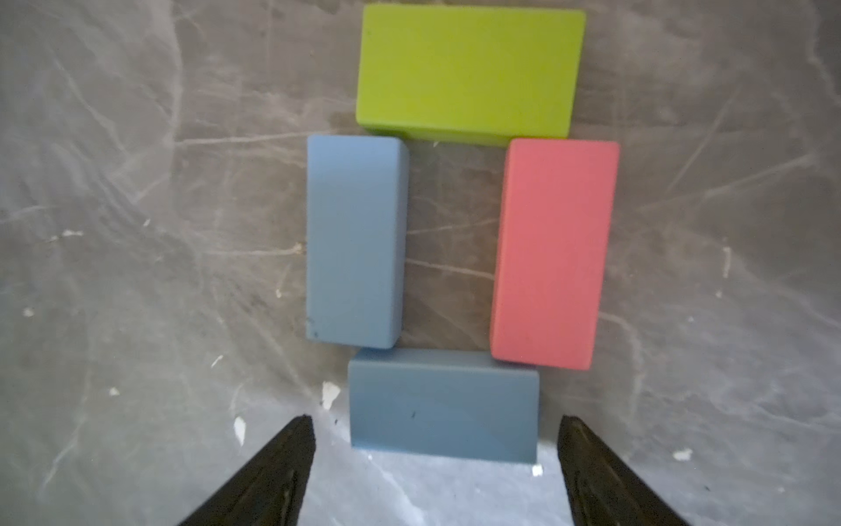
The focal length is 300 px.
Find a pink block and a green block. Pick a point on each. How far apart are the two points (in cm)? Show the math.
Pink block: pixel (559, 185), depth ≈ 8.0 cm
Green block: pixel (468, 73), depth ≈ 7.9 cm
Difference in the image plane ≈ 3.7 cm
Depth difference = 8.0 - 7.9 = 0.1 cm
Straight-line distance = sqrt(difference in the image plane^2 + depth difference^2) = sqrt(3.7^2 + 0.1^2) = 3.7 cm
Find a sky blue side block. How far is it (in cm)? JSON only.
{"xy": [357, 168], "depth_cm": 8.6}
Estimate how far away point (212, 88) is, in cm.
10.2
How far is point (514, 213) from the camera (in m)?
0.082
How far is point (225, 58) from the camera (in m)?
0.100
